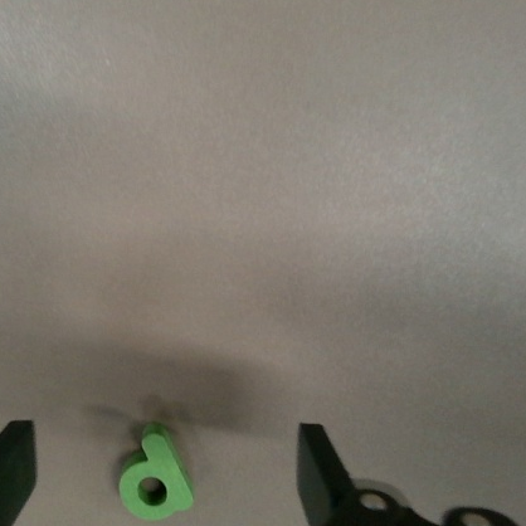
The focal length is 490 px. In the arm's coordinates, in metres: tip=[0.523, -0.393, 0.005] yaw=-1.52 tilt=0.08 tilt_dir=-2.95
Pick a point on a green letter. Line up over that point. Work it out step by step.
Green letter: at (154, 478)
Where the gripper would land: (166, 446)
Gap right in the image ≈ -0.006 m
Gap up in the image ≈ -0.018 m
Image right, in the arm's axes = (cos(yaw), sin(yaw)) = (cos(-1.52), sin(-1.52)) = (0.051, -0.999)
Image up, in the arm's axes = (-sin(yaw), cos(yaw)) = (0.999, 0.051)
Move = gap right × image right + gap up × image up = -0.006 × (0.051, -0.999) + (-0.018) × (0.999, 0.051) = (-0.018, 0.005) m
New position = tip + move = (0.523, -0.393) + (-0.018, 0.005) = (0.505, -0.388) m
Length of the move = √((-0.018)² + 0.005²) = 0.019 m
Lined up before the move (within 0.02 m)? 0.019 < 0.02, so yes
